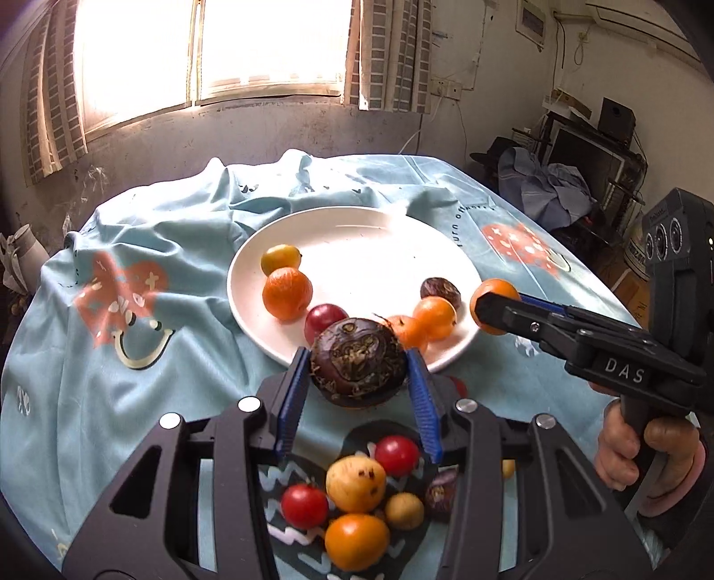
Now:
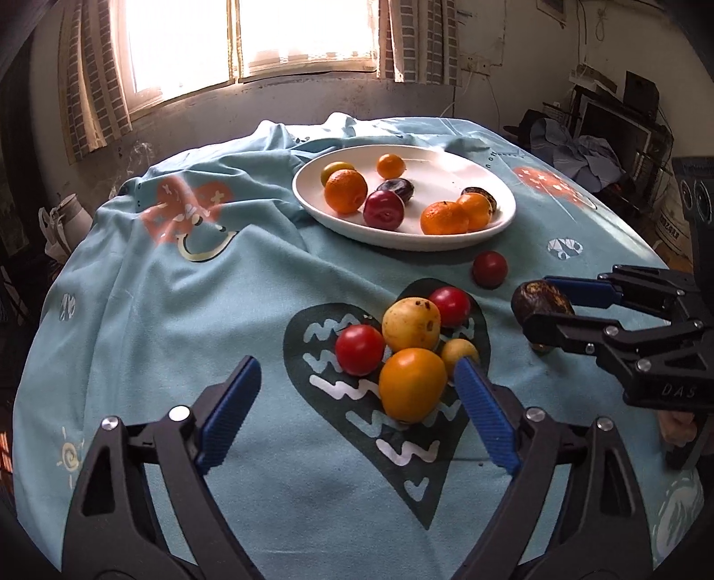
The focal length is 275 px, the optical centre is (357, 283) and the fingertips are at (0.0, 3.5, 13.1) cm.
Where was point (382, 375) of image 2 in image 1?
[327, 536]
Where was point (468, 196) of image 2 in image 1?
[430, 303]
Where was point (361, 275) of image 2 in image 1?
[302, 418]
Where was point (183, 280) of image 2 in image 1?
[124, 398]
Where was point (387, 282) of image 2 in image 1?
[330, 426]
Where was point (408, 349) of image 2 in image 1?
[351, 515]
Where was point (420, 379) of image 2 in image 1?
[363, 546]
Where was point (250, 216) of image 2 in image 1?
[184, 314]
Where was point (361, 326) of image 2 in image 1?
[305, 486]
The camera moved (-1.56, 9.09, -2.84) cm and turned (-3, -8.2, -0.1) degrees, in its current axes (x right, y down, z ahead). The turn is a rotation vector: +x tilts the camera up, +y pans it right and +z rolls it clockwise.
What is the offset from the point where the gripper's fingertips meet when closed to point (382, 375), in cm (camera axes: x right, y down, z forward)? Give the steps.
Match in image 1: (327, 536)
Lens distortion: too large to triangulate
Depth ≈ 14.0 cm
Right of the camera ≈ 1.4 cm
Down from the camera ≈ 4.9 cm
From the fingertips = (right, down, depth) - fingertips = (1.4, 4.9, 14.0) - (0.0, 3.5, 13.1) = (1.4, 1.4, 0.9) cm
Would the fingertips close on that exact spot? maybe
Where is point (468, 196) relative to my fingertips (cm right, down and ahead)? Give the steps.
Match in image 1: (430, 303)
Lens distortion: too large to triangulate
Depth ≈ 24.4 cm
Right of the camera ≈ 10.9 cm
Down from the camera ≈ -8.4 cm
From the fingertips = (right, down, depth) - fingertips = (10.9, -8.4, 24.4) - (0.0, 3.5, 13.1) = (10.9, -11.9, 11.3) cm
Would the fingertips close on that exact spot? no
